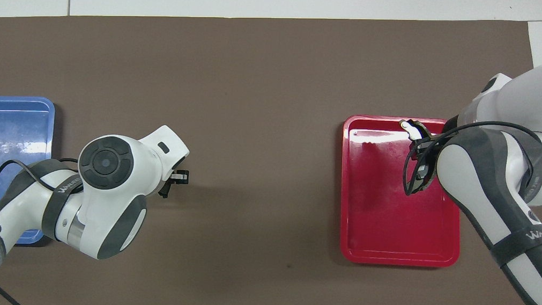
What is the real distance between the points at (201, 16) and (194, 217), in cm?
48.8
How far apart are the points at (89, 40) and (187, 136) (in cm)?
33.7
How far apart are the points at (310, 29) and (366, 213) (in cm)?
45.9
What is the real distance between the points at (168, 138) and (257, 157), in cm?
30.5
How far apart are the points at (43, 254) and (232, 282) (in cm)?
43.3
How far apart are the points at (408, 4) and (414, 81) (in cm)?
20.1
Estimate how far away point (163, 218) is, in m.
0.845
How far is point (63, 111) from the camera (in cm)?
87.4
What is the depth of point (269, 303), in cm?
82.8
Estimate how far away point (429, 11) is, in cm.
90.7
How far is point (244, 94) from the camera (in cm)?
88.0
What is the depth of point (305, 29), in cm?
89.1
